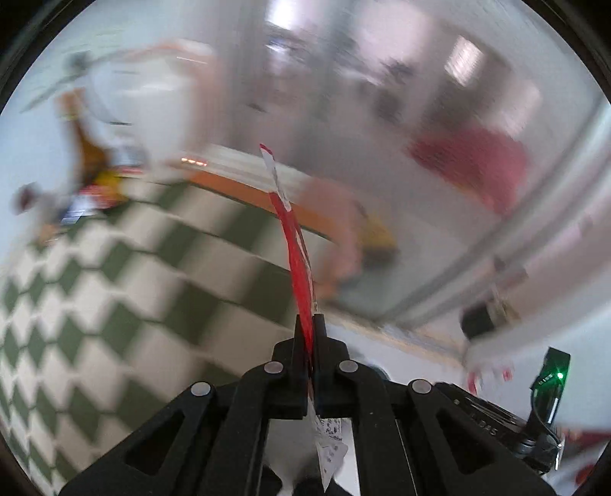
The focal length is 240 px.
I'd like the distance from the camera to point (x=351, y=176). Report lengths in cm. Answer in a sentence.

As far as I can tell, point (x=351, y=176) is 53.9 centimeters from the camera.

How far from the camera would you say point (x=292, y=191) is in cm? Tell me briefly.

The distance between the lens and point (x=292, y=191) is 39.1 centimeters.

Please report how much more distance separates the camera from point (x=340, y=135) than from point (x=268, y=221). Report lengths in cm. Answer in a sentence.

Measured from the camera, point (x=340, y=135) sits behind point (x=268, y=221) by 11.3 centimeters.

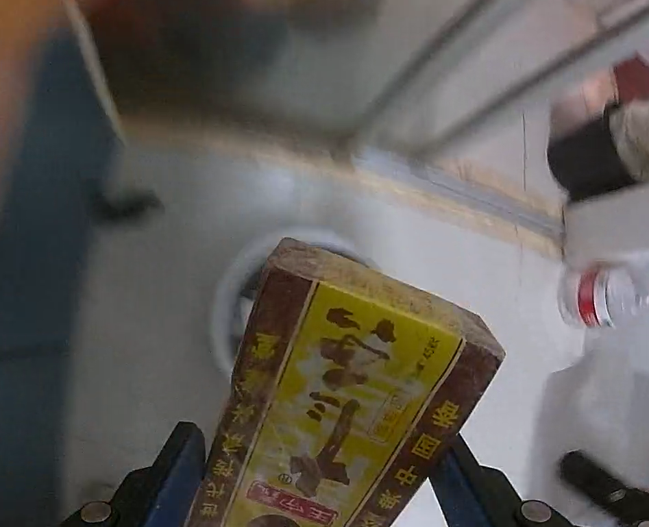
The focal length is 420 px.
I'd like the distance from the camera to point (x=628, y=175). Report lengths in cm. Answer in a sentence.

As far as I can tell, point (x=628, y=175) is 83.1 centimeters from the camera.

How far from the camera would you say point (x=321, y=289) is in cm? Tell me briefly.

The distance between the lens and point (x=321, y=289) is 8.8 centimeters.

Please report how much more distance separates the camera from point (x=95, y=460) than from point (x=386, y=342). Report lengths in cm. Answer in a sentence.

Measured from the camera, point (x=95, y=460) sits behind point (x=386, y=342) by 54.2 centimeters.

